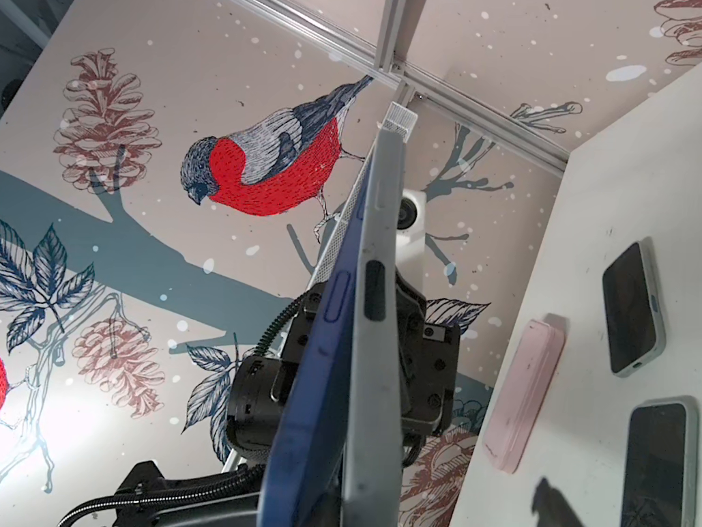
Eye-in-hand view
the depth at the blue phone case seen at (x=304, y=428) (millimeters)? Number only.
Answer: 99
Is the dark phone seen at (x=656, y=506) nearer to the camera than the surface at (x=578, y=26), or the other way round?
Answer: dark phone seen at (x=656, y=506)
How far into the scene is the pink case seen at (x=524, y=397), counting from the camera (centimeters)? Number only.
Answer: 61.6
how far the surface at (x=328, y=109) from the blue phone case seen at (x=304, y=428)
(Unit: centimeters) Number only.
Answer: 86.9
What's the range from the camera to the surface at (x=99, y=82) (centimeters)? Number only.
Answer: 89.9
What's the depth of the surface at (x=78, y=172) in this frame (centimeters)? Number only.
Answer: 88.4
